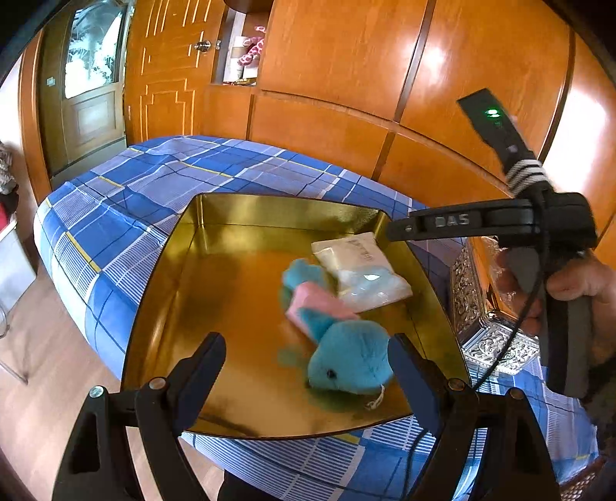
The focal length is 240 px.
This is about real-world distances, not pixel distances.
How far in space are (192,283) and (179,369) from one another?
18.4cm

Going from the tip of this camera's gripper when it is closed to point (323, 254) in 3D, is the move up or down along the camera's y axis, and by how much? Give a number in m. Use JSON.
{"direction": "up", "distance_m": 0.050}

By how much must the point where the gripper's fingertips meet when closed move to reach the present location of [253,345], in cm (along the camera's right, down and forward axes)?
(-4.9, 3.6, 7.8)

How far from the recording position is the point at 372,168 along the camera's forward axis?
0.540 m

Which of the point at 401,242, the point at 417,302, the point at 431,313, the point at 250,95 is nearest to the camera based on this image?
the point at 431,313

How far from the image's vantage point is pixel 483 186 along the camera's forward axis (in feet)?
1.426

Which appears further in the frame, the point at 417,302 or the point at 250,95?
the point at 250,95

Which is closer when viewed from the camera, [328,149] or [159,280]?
[159,280]

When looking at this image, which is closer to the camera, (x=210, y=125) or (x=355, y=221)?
(x=355, y=221)

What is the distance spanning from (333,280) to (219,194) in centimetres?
18.5

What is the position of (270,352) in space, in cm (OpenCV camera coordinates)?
(-3.3, 7.7, 20.7)

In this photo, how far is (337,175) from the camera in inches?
20.04

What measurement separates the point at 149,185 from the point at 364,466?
20.72 inches

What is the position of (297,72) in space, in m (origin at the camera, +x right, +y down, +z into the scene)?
(-0.023, -0.492, 0.442)

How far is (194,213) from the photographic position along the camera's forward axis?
0.280 meters

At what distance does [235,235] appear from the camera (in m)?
0.309

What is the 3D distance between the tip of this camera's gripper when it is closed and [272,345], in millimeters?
95

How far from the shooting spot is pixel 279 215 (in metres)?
0.323

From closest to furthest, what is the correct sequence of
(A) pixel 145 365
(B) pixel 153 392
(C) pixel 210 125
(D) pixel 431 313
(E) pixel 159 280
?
1. (B) pixel 153 392
2. (A) pixel 145 365
3. (E) pixel 159 280
4. (D) pixel 431 313
5. (C) pixel 210 125

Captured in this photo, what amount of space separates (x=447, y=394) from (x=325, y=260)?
20.1 cm

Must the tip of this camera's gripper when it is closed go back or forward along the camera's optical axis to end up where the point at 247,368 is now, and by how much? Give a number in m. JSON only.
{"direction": "forward", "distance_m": 0.061}

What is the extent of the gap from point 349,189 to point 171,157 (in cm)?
43.2

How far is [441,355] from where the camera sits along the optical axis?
0.196 meters

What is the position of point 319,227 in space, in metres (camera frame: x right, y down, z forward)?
(0.020, -0.061, 0.343)

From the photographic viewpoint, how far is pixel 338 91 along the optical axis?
0.445m

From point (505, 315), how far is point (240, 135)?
2.456 feet

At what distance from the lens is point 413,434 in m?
0.162
